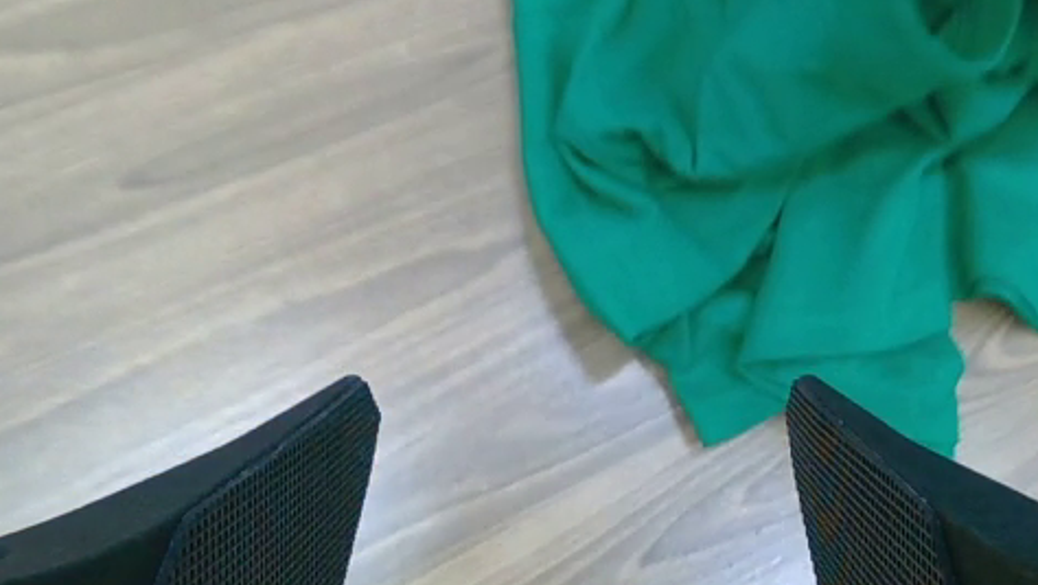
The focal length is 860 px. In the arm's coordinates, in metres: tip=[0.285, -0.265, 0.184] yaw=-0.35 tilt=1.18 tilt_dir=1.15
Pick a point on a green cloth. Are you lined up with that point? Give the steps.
Green cloth: at (813, 71)
Spot straight below the gripper: (516, 470)
Error right in the picture ≈ 0.096 m
Error up in the picture ≈ 0.133 m
Picture right, in the arm's axes = (cos(yaw), sin(yaw)) = (cos(-0.35), sin(-0.35)) = (0.939, -0.343)
Picture up, in the arm's axes = (-sin(yaw), cos(yaw)) = (0.343, 0.939)
Move = error right · picture right + error up · picture up = 0.096 · (0.939, -0.343) + 0.133 · (0.343, 0.939) = (0.136, 0.092) m
New position = tip + move = (0.285, -0.265) + (0.136, 0.092) = (0.421, -0.173) m
Length of the move = √(0.136² + 0.092²) = 0.164 m
Lined up (within 0.02 m)? 0.164 ≥ 0.02, so no
